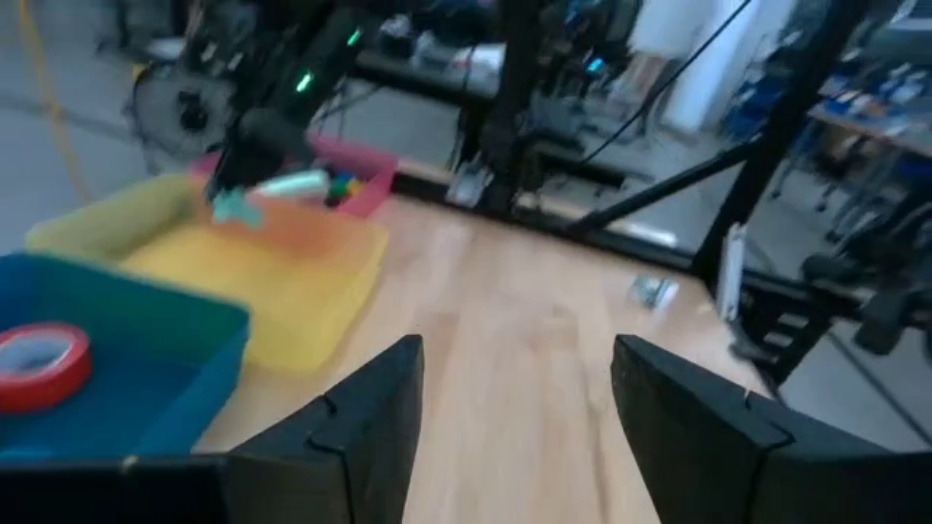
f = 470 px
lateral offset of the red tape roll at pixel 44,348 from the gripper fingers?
Left by 0.32m.
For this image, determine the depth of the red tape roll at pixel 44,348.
0.34m.
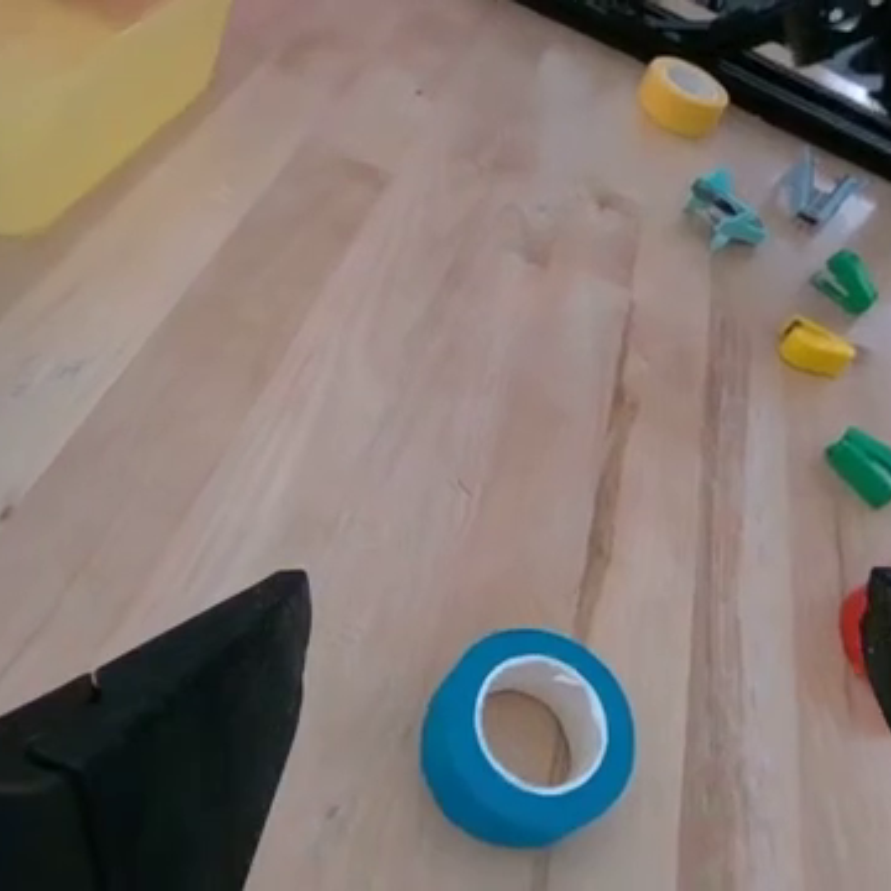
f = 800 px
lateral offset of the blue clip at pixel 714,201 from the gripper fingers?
Right by 0.12m.
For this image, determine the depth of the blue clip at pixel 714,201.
0.49m.
